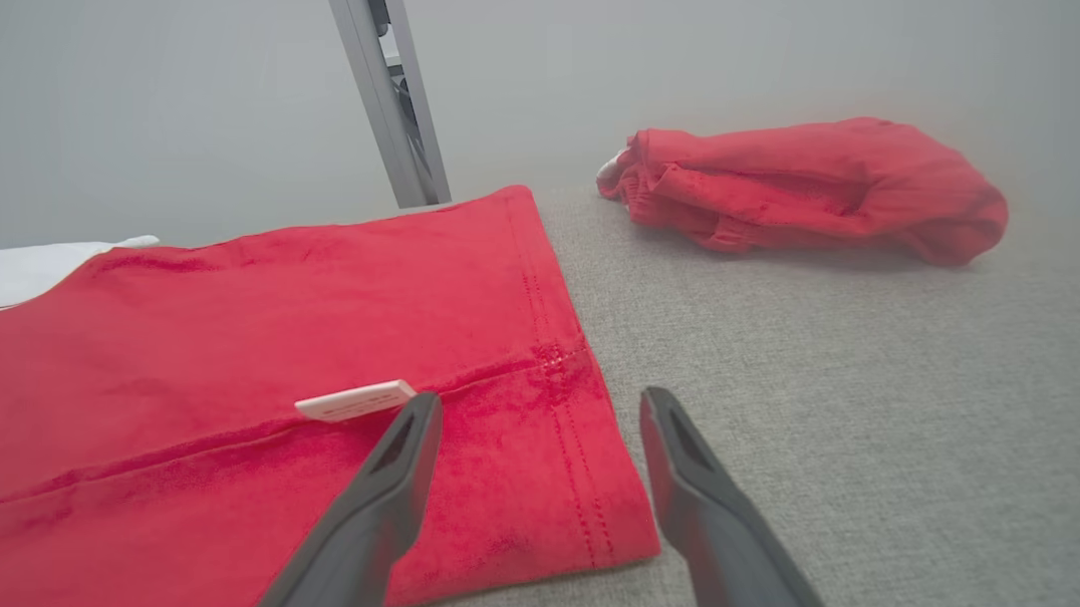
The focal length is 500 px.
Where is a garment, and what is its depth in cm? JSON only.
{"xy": [843, 184], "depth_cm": 20.0}
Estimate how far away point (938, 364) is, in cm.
16.9
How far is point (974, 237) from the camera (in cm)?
19.6
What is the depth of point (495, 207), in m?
0.294
